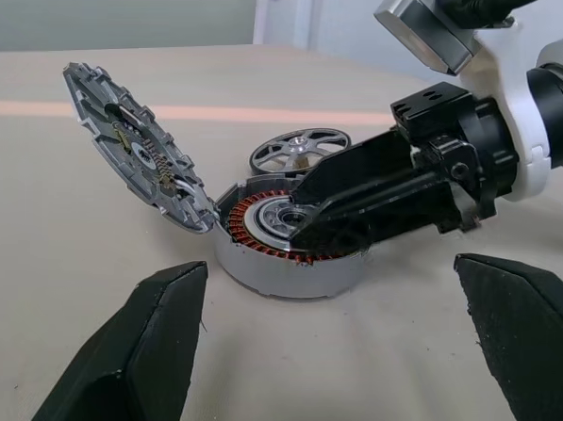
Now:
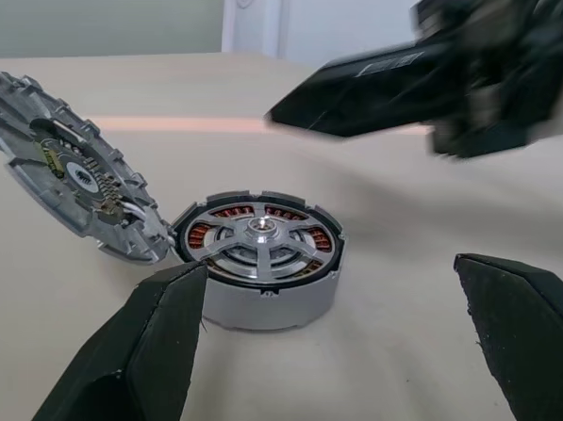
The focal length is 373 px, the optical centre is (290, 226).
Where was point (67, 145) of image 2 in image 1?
[130, 127]
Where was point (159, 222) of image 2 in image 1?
[206, 199]
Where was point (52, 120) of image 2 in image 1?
[118, 105]
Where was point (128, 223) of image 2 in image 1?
[181, 197]
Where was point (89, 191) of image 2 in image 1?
[149, 168]
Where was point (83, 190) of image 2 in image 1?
[145, 167]
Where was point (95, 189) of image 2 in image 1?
[154, 167]
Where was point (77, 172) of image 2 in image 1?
[140, 151]
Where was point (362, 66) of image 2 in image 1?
moved
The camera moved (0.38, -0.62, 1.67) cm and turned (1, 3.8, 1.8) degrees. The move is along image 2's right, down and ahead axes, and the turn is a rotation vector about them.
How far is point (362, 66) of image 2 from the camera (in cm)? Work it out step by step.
Match in image 1: it moved, so can't triangulate
Depth by eye ≈ 13.1 cm
